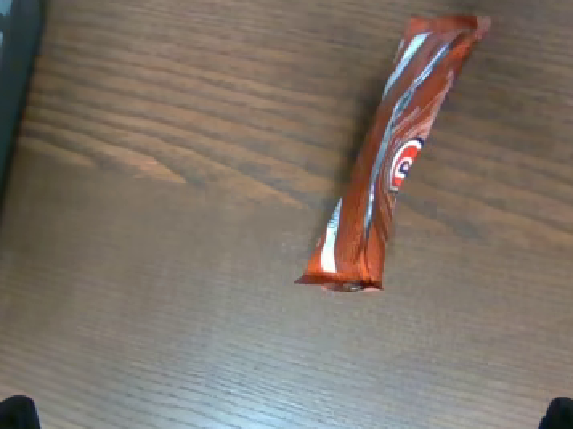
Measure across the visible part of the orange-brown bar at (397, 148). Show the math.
True size ≈ 17.0 cm
Edge pixels: (336, 290), (454, 17)
Size in pixels = √((454 - 336)² + (290 - 17)²) = 297 px
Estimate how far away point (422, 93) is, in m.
0.28
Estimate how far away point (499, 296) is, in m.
0.30
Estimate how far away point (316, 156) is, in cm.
32.0
